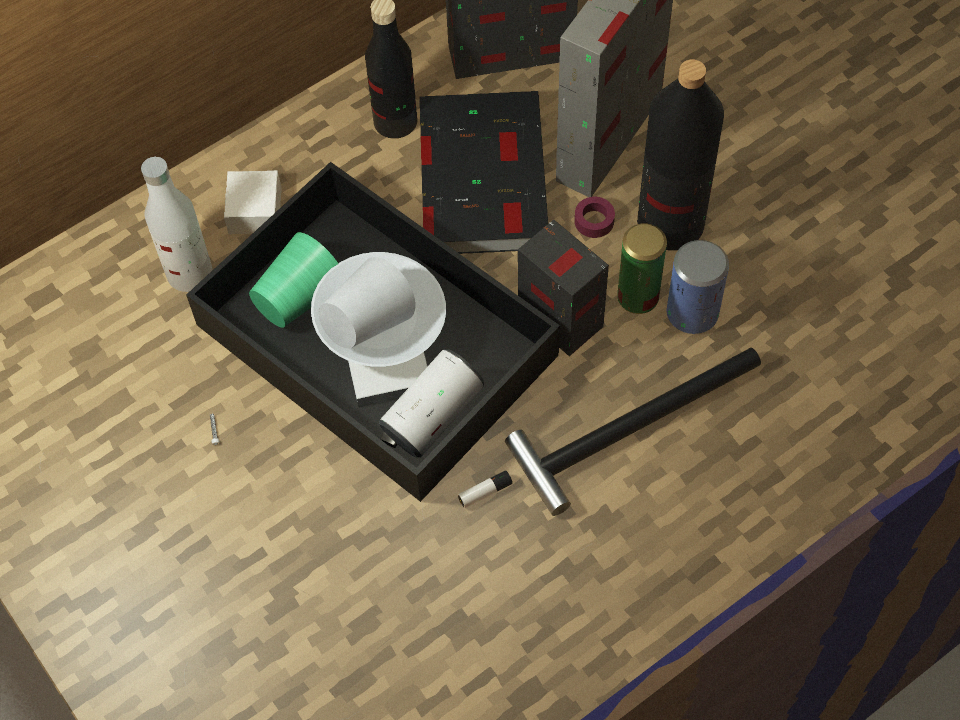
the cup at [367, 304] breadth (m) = 0.08
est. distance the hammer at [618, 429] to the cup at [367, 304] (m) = 0.34
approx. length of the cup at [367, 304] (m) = 0.11
